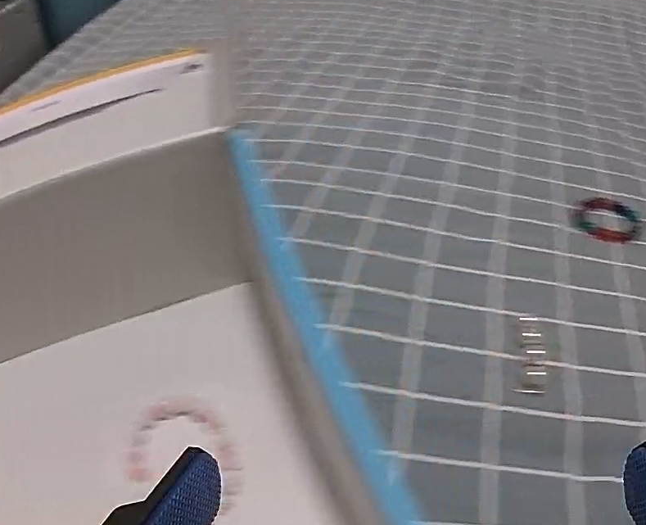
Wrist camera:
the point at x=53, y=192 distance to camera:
246 mm
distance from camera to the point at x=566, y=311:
318 mm
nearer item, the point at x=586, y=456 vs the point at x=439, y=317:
The point at x=586, y=456
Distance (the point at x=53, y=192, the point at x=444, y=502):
268 mm
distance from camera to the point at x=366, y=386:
288 mm
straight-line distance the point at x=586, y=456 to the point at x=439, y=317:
130 mm
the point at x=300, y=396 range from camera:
283 mm
